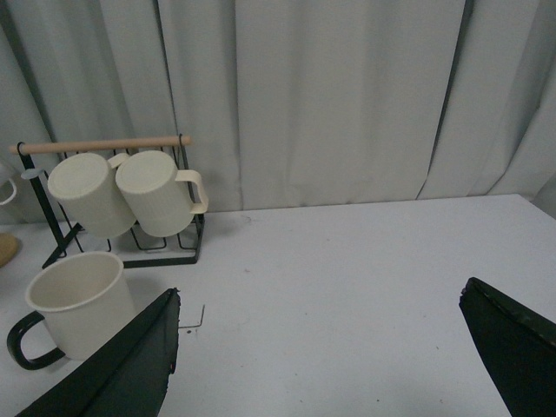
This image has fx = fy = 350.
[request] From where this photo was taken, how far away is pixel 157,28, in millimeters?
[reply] 447 millimeters
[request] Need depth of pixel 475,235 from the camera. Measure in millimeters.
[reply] 566 millimeters
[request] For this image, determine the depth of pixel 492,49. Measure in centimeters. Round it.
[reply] 50 centimeters
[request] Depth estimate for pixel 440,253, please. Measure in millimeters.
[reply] 531 millimeters
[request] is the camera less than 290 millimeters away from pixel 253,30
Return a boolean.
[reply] false
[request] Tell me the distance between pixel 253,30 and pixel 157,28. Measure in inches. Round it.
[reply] 5 inches
